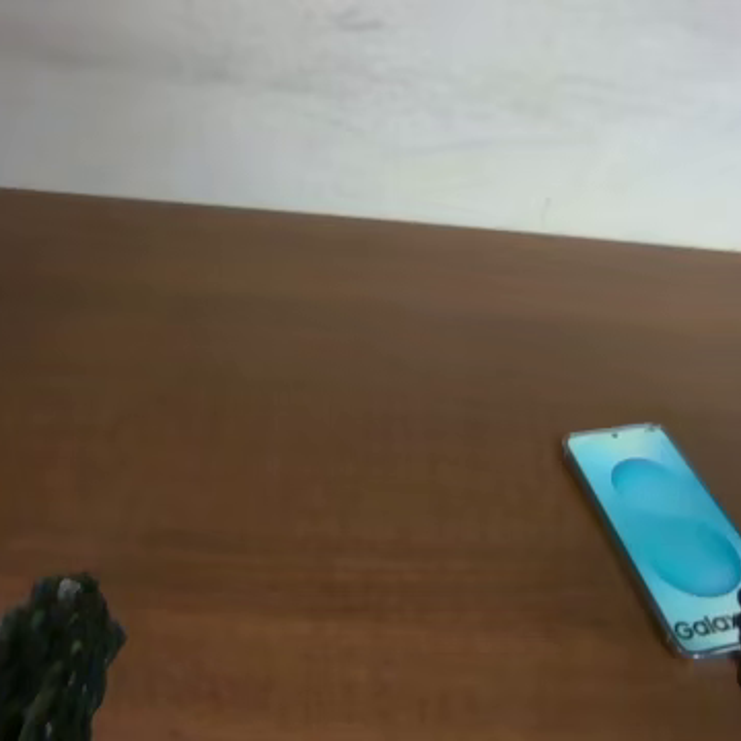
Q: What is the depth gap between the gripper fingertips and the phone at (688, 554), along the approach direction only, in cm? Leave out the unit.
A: 20.2
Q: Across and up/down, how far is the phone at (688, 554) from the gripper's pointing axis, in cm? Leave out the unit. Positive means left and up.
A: (-13.5, -16.8)
